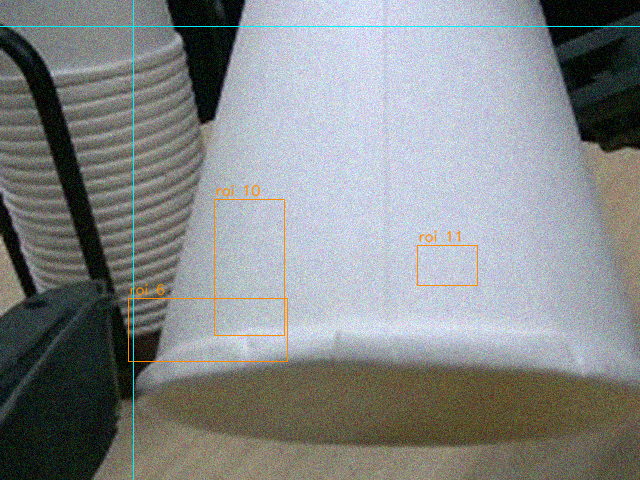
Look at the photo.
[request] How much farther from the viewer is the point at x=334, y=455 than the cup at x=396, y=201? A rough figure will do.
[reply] 127mm.
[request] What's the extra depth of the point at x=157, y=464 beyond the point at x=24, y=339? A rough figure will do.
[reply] 125mm.
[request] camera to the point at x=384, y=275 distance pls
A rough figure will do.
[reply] 66mm.
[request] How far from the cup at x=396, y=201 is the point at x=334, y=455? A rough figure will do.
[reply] 146mm.
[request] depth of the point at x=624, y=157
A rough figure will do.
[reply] 388mm.
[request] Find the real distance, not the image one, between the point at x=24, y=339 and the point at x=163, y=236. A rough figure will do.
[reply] 156mm.
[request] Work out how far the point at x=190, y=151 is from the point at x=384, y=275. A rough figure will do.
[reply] 180mm.
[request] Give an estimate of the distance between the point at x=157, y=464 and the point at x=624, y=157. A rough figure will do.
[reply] 326mm.
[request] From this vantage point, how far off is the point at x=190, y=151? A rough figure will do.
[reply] 234mm.
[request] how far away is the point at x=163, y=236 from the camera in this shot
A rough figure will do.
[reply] 229mm.
